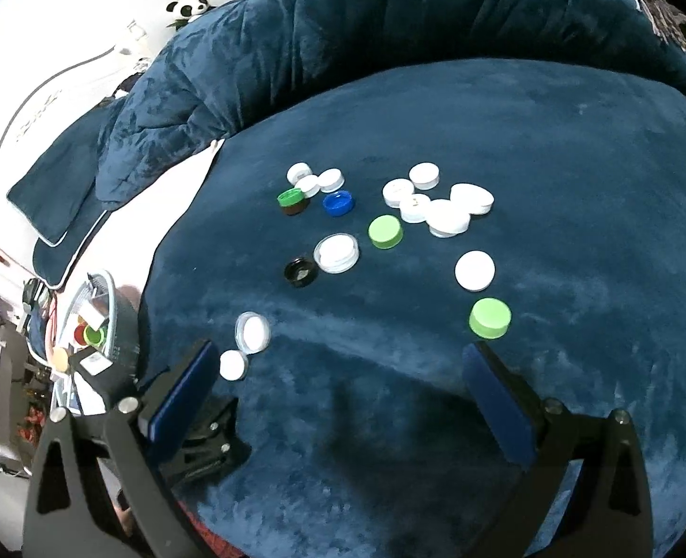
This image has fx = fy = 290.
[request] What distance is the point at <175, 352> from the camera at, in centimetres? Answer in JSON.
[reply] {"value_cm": 28.4}
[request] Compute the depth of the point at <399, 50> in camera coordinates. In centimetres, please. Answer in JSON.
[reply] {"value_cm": 33.7}
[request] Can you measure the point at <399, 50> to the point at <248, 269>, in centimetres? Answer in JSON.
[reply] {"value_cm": 39.1}
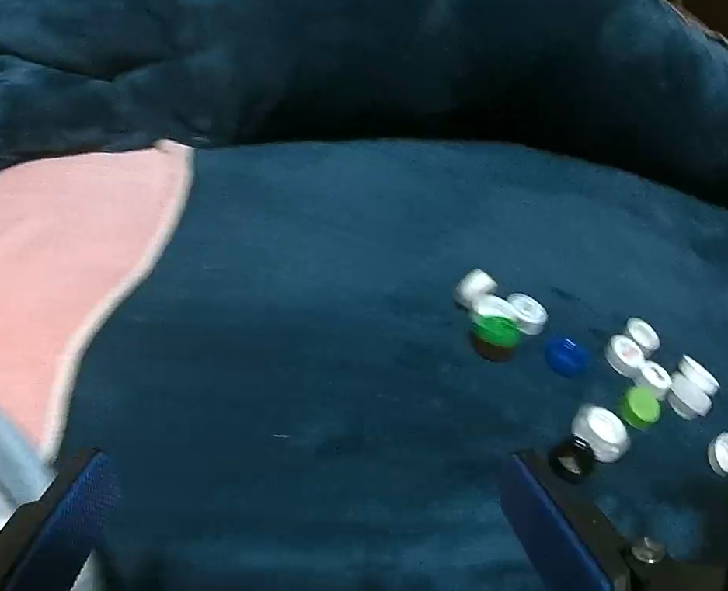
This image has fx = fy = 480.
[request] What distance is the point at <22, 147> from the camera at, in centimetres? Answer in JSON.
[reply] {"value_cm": 39.8}
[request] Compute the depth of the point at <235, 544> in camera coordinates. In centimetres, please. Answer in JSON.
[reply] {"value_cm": 20.1}
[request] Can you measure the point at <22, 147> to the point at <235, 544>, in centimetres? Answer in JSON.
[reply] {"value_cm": 45.9}
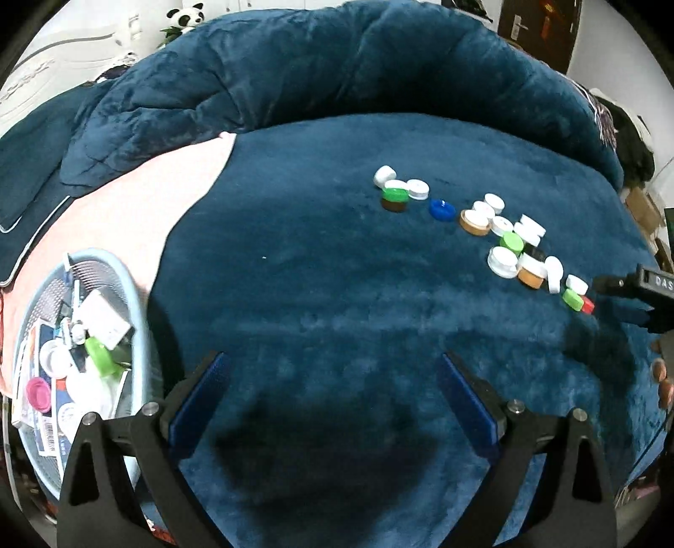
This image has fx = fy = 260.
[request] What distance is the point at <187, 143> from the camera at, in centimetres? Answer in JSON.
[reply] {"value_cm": 40.9}
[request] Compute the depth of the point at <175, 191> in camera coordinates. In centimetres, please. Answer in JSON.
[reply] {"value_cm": 31.9}
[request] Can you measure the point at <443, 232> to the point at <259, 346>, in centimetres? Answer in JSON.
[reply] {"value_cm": 21.3}
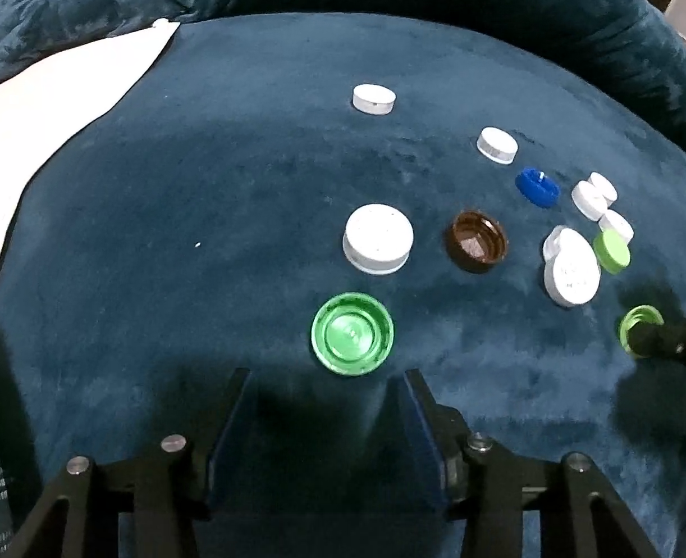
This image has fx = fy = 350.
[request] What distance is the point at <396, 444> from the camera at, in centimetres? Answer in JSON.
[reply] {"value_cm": 11.5}
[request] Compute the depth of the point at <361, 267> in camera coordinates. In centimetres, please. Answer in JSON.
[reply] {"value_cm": 14.5}
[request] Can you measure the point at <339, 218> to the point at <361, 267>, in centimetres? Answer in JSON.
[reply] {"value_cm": 2.9}
